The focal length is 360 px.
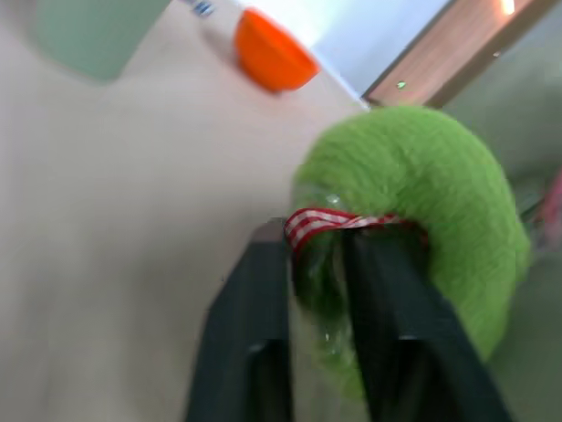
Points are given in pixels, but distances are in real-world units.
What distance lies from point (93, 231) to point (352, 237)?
0.381ft

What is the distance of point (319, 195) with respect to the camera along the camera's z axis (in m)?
0.091

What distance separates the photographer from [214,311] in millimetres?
66

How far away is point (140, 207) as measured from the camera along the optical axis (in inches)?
7.01

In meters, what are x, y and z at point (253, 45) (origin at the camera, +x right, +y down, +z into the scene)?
(-0.030, -0.181, 0.391)

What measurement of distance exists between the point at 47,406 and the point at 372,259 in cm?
10.3

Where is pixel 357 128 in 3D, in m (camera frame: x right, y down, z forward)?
(0.021, -0.022, 0.097)

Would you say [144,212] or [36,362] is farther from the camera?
[144,212]

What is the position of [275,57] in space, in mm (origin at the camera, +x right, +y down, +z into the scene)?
(-5, -168, 390)

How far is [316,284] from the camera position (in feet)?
0.286

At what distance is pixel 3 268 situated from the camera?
0.121m

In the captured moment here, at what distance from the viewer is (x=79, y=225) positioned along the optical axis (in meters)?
0.147

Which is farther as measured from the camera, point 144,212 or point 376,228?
point 144,212

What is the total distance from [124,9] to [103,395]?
0.190 m

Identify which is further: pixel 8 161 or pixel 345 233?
pixel 8 161

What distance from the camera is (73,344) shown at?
0.388 ft

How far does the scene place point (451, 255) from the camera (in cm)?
9.1

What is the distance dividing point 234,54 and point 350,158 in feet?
1.434

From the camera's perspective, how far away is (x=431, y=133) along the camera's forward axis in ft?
0.300

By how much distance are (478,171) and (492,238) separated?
1.7 centimetres
